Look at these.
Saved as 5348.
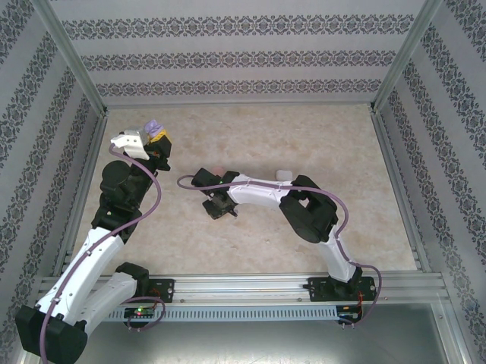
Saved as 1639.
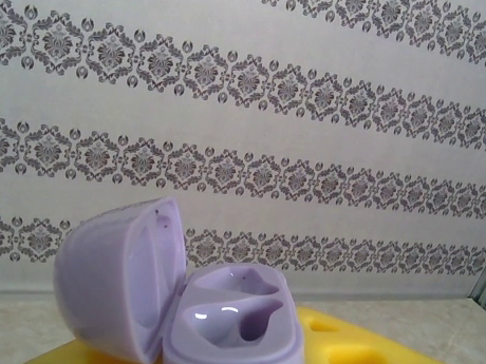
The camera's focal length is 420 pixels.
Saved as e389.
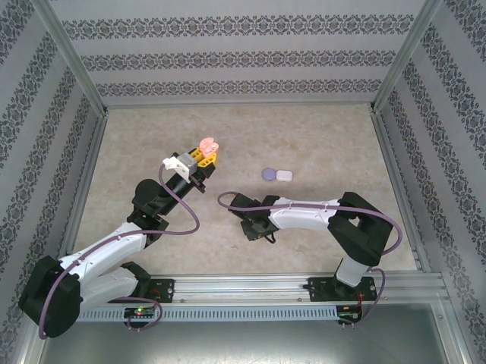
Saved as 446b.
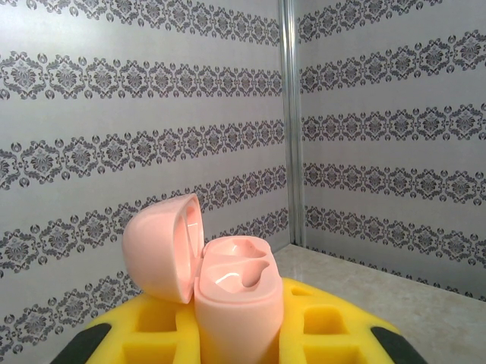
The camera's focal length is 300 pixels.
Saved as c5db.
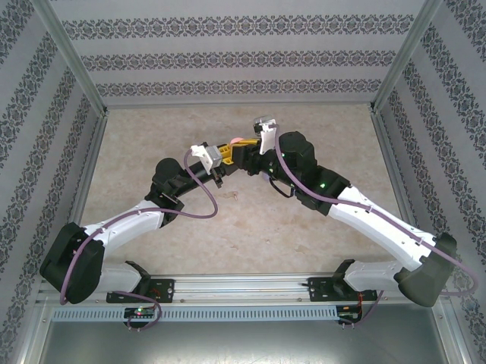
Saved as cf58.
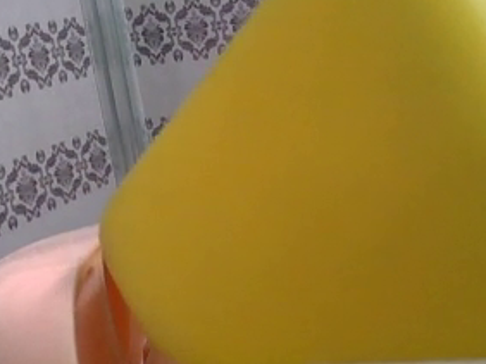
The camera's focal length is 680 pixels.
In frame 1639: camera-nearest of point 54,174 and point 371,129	point 54,174
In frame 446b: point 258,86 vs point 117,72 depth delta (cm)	24.8
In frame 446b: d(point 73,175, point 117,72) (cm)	20.5
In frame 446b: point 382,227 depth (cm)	75.3
